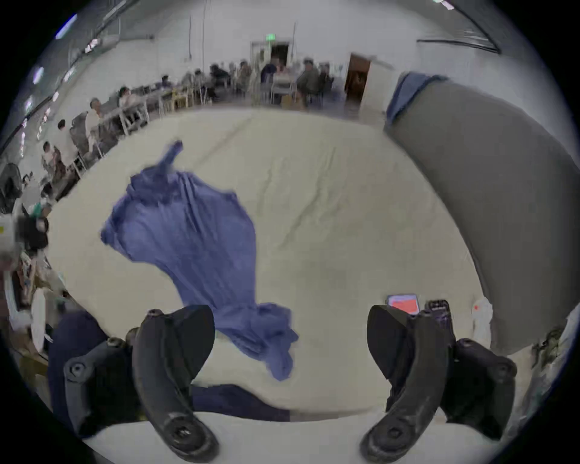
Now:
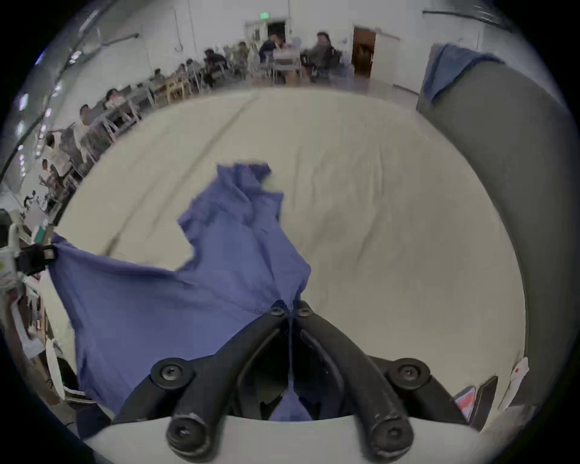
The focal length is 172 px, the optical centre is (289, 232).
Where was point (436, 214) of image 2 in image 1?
[363, 185]
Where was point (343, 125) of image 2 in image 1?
[310, 138]
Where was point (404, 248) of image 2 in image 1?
[333, 196]
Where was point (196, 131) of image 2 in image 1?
[209, 135]
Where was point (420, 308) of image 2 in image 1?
[341, 224]
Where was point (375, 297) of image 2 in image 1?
[310, 213]
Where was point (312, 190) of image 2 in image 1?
[281, 169]
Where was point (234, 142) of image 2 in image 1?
[237, 144]
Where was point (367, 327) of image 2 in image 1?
[304, 225]
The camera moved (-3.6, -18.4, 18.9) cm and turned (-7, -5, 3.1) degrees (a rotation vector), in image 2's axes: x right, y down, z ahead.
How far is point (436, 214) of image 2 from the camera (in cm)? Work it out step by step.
Match in image 1: (363, 185)
Lens distortion: too large to triangulate
Depth ≈ 27.1 cm
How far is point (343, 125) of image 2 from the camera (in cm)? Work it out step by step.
Match in image 1: (310, 138)
Lens distortion: too large to triangulate
Depth ≈ 45.0 cm
